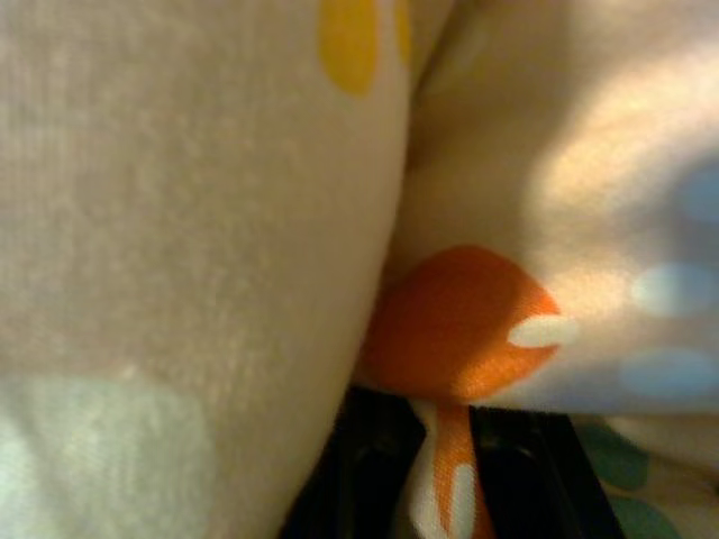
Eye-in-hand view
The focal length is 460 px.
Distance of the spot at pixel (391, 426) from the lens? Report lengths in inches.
It's roughly 2.7 inches from the lens.
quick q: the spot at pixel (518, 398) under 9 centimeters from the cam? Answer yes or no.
yes
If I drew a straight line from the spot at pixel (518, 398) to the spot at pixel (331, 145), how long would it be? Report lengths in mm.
About 42 millimeters.
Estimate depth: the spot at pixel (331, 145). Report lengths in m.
Its depth is about 0.057 meters.
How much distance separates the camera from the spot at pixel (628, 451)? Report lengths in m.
The depth is 0.084 meters.
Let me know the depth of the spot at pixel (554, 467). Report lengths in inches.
2.4 inches.
